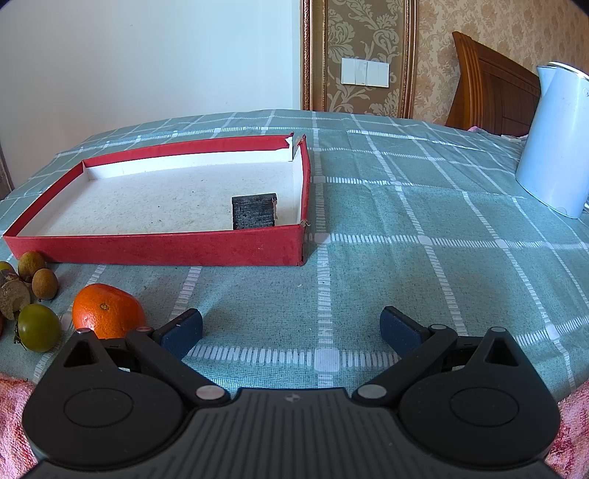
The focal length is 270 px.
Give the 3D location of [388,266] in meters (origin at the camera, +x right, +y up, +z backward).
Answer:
(0.071, -0.015, -0.193)

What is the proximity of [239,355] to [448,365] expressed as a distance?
0.10 m

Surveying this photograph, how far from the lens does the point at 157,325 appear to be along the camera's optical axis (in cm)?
15.3

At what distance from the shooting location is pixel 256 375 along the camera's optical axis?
129mm

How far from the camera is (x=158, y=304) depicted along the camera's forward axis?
0.17 metres

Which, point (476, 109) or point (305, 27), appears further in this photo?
point (476, 109)

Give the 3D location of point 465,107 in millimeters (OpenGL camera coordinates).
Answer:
(668, 534, -804)

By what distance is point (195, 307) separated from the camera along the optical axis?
166 millimetres

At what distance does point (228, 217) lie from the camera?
0.795 feet

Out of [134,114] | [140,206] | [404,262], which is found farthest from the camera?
[134,114]

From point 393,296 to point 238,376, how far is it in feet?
0.35

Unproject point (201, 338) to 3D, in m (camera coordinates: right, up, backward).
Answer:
(-0.048, -0.049, -0.136)

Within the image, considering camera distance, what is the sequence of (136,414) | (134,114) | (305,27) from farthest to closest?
(134,114) > (305,27) > (136,414)

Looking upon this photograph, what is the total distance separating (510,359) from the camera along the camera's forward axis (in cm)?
6.1

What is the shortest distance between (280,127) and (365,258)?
370 mm

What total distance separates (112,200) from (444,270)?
347 mm

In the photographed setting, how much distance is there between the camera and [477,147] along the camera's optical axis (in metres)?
0.47

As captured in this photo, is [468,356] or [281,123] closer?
[468,356]

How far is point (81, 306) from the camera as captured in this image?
11.3cm

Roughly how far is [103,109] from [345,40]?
32.51 inches

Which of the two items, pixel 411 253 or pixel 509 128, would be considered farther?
pixel 509 128

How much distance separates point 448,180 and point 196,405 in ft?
1.22

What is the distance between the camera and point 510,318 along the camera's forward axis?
0.15 m
